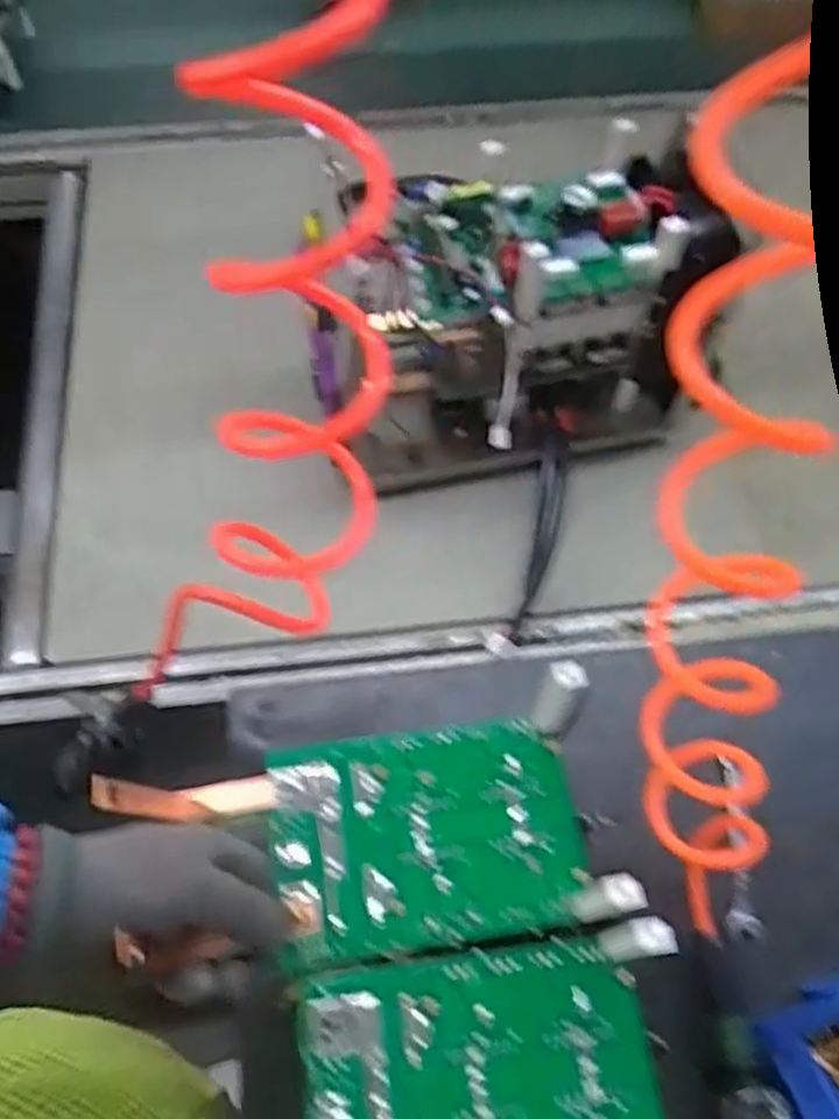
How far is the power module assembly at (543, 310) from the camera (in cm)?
65.7
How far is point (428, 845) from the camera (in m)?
0.451
